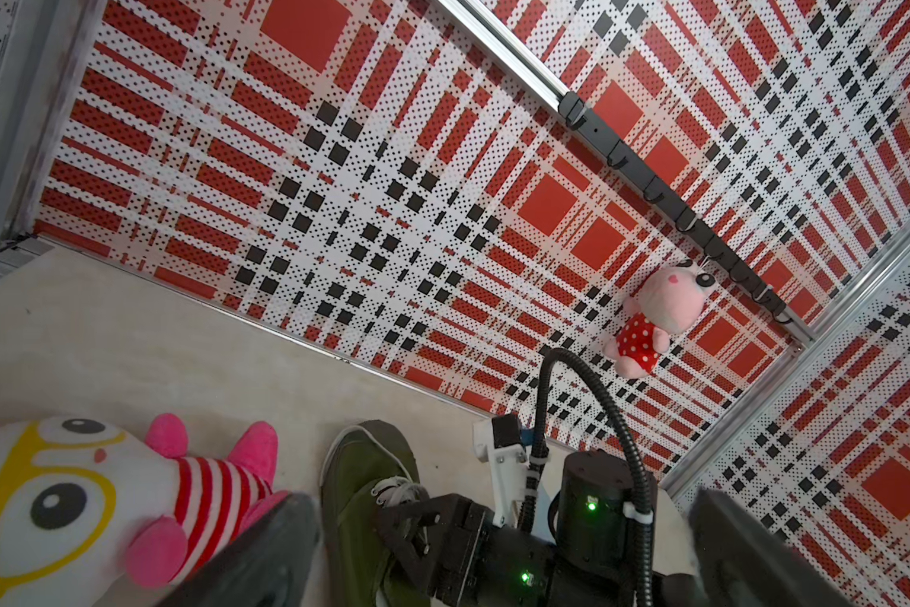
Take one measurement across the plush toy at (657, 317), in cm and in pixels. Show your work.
Real size ≈ 8.7 cm
Edges: (634, 297), (675, 334)
Size in the image = √((675 - 634)² + (334 - 297)²) = 55 px
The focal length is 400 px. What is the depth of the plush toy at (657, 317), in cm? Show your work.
Depth = focal length · real size / size in the image = 400 · 8.7 / 55 = 63.3 cm
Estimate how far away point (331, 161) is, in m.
0.50
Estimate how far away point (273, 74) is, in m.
0.44
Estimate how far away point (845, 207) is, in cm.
73.8
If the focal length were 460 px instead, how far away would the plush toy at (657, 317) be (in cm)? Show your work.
Depth = focal length · real size / size in the image = 460 · 8.7 / 55 = 72.8 cm
